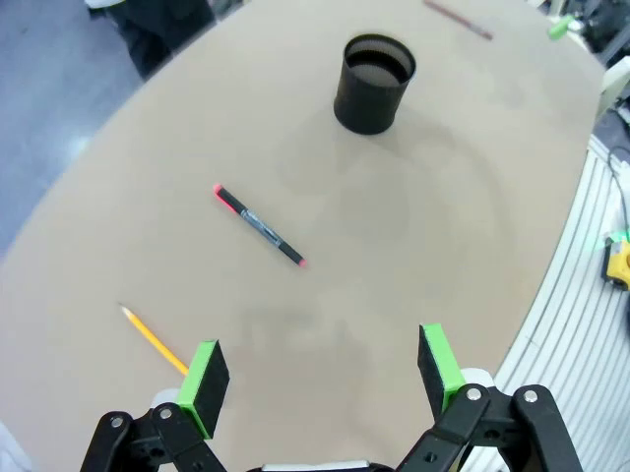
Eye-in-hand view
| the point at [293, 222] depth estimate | 407 millimetres |
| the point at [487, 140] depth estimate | 453 millimetres |
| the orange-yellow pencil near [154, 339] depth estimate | 358 millimetres |
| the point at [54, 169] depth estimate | 1391 millimetres |
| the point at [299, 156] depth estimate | 426 millimetres |
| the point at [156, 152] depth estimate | 417 millimetres |
